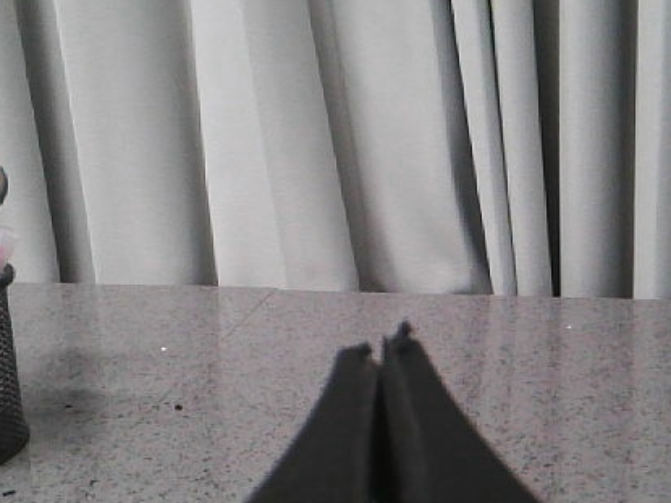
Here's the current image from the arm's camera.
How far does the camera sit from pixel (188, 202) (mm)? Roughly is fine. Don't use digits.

seven hundred thirty-six millimetres

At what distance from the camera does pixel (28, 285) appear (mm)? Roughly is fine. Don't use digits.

seven hundred fifty-seven millimetres

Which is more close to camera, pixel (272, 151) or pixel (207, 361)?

pixel (207, 361)

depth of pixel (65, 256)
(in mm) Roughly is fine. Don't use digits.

seven hundred eighty-five millimetres

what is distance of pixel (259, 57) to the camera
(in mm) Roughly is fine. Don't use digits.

six hundred forty-one millimetres

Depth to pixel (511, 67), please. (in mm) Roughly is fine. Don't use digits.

six hundred twenty-three millimetres

